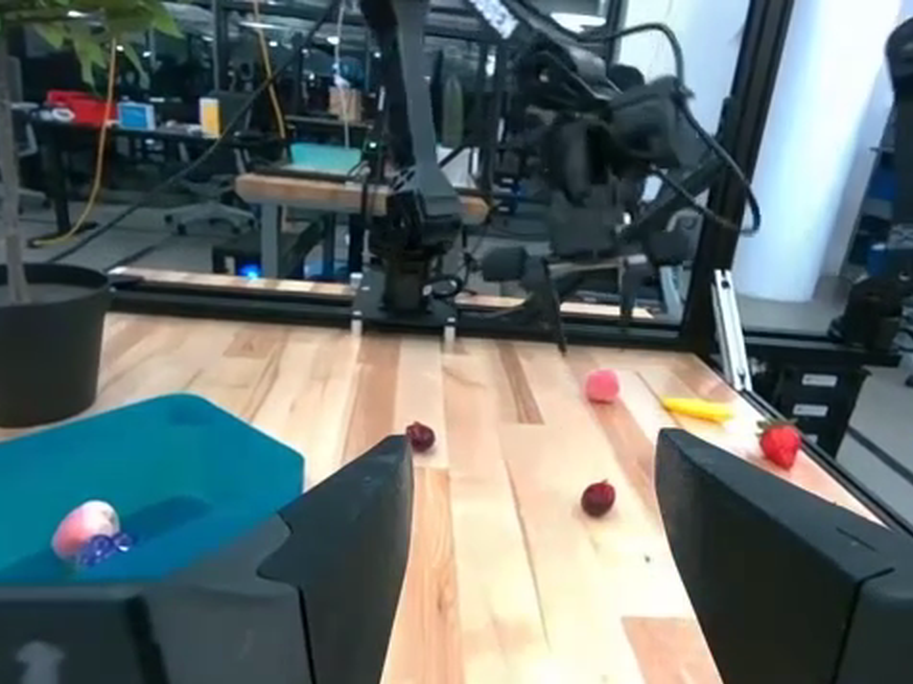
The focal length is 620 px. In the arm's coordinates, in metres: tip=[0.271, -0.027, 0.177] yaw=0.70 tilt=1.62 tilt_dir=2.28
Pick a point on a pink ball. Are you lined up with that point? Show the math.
Pink ball: at (91, 520)
Spot straight below the gripper: below the picture
Gap right in the picture ~ -0.198 m
Gap up in the picture ~ 0.185 m
Picture right, in the arm's axes = (cos(yaw), sin(yaw)) = (cos(0.70), sin(0.70)) = (0.765, 0.644)
Picture up, in the arm's axes = (-sin(yaw), cos(yaw)) = (-0.644, 0.765)
Move = gap right * picture right + gap up * picture up = -0.198 * (0.765, 0.644) + 0.185 * (-0.644, 0.765) = (-0.271, 0.014) m
New position = tip + move = (0.271, -0.027) + (-0.271, 0.014) = (0.000, -0.013) m
Length of the move = sqrt((-0.271)**2 + 0.014**2) = 0.271 m
Lined up (within 0.02 m)? 0.271 >= 0.02, so no
